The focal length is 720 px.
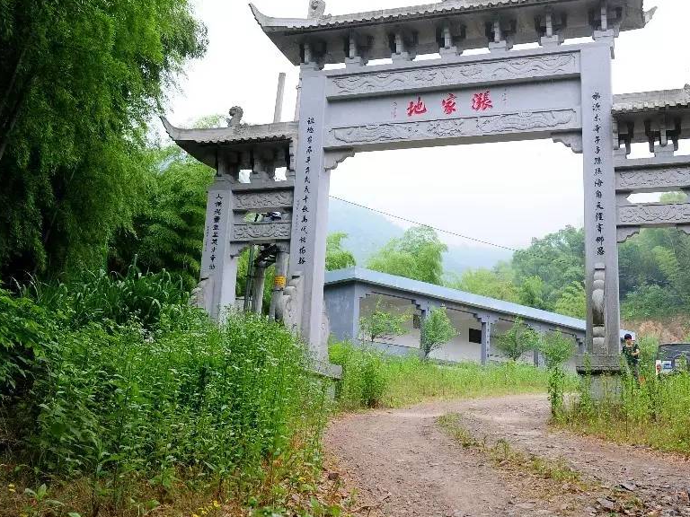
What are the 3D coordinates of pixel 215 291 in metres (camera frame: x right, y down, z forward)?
(-1.74, 0.44, 9.76)

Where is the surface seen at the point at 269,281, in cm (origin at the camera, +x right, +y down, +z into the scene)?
(-133, 40, 1288)

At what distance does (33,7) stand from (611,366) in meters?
6.48

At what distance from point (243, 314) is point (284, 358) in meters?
2.40

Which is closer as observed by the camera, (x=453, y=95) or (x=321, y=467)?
(x=321, y=467)

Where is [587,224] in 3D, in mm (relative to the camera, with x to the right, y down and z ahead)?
(2827, -394, 8236)

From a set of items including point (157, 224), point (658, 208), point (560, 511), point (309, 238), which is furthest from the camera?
point (157, 224)

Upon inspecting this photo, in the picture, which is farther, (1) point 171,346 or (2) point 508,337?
(2) point 508,337

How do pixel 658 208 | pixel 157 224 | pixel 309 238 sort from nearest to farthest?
pixel 658 208 → pixel 309 238 → pixel 157 224

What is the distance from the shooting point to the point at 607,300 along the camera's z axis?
26.3ft

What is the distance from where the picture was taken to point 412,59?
9.42 m

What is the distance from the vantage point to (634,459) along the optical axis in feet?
19.0

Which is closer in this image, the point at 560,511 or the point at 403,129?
the point at 560,511

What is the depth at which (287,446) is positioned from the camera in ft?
15.7

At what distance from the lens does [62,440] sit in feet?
11.6

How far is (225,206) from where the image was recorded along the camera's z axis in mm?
9989

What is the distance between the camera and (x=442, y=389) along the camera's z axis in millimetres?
13317

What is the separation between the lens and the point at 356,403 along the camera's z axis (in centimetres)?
977

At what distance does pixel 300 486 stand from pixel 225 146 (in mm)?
6635

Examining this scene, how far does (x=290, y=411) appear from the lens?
5.24m

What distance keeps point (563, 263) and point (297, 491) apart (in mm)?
42963

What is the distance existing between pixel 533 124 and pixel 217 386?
19.2ft

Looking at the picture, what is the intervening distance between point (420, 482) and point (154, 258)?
7572 mm
